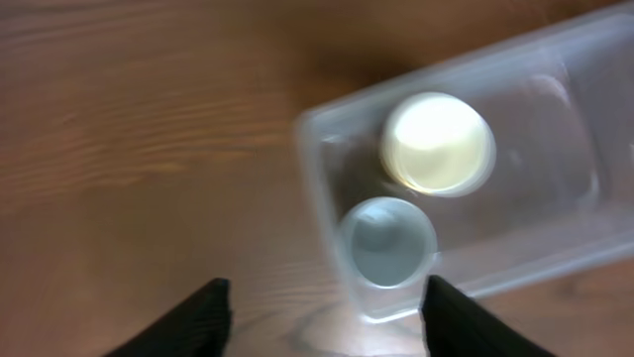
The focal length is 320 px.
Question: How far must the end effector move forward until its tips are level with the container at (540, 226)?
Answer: about 8.8in

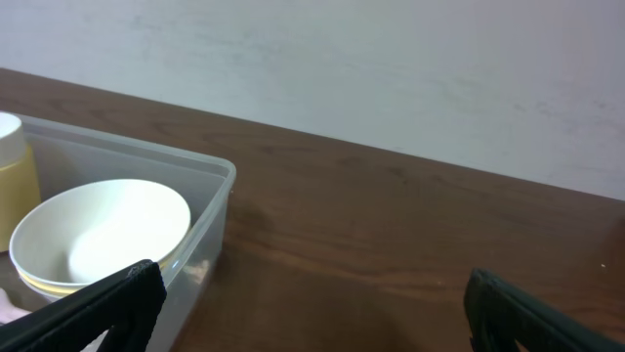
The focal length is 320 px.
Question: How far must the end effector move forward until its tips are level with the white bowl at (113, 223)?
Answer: about 6.1in

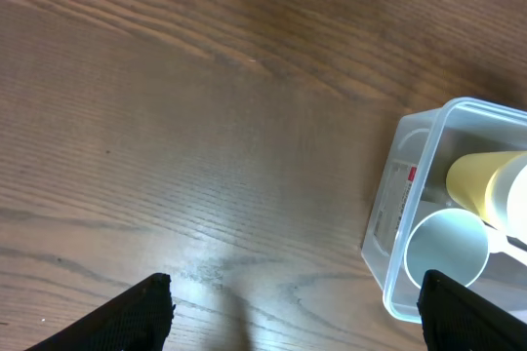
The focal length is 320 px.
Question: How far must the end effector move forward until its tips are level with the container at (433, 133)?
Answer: about 6.2in

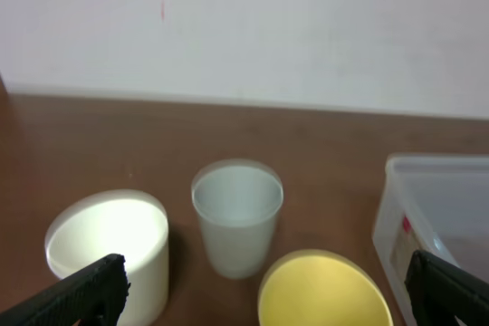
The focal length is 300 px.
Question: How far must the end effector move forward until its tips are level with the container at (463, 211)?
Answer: about 7.0in

